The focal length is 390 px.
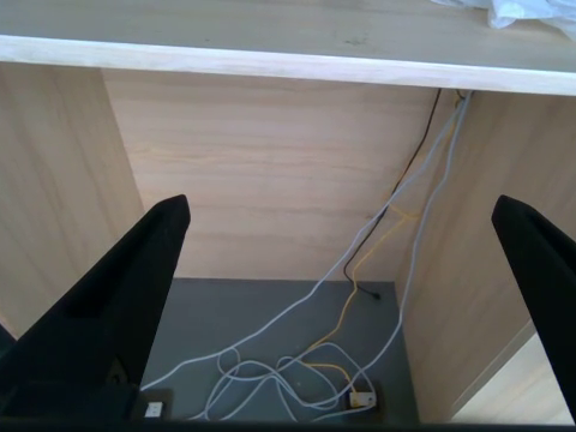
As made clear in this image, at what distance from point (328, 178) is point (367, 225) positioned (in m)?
0.196

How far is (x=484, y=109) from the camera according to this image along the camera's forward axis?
741 millimetres

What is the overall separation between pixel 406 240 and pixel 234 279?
0.534 m

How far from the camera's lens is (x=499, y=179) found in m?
0.682

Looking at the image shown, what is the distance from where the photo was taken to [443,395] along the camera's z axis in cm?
88.0

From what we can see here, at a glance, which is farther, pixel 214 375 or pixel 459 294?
pixel 214 375

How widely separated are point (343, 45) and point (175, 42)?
0.118 metres

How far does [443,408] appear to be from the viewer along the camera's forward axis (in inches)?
34.55

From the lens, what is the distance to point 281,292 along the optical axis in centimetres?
123.6

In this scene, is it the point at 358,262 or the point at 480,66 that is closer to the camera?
the point at 480,66

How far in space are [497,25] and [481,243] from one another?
0.489 metres

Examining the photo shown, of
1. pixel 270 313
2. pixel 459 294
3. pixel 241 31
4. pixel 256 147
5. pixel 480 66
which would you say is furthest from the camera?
pixel 270 313

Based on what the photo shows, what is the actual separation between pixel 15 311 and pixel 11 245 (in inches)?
3.99

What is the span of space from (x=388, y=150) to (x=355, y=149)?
2.93 inches

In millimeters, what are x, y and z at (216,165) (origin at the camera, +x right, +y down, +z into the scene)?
(-163, -117, 965)

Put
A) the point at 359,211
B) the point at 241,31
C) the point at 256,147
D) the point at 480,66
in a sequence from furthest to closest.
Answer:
the point at 359,211
the point at 256,147
the point at 241,31
the point at 480,66

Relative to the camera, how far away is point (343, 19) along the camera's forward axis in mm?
340

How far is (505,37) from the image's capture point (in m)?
0.325

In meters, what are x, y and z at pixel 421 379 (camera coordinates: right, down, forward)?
(0.345, 0.421, 1.008)

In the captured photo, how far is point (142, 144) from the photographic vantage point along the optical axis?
933mm

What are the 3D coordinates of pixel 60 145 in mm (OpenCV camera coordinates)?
(-372, -115, 700)

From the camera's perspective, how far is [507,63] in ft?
0.944

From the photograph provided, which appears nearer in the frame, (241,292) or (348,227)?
(348,227)
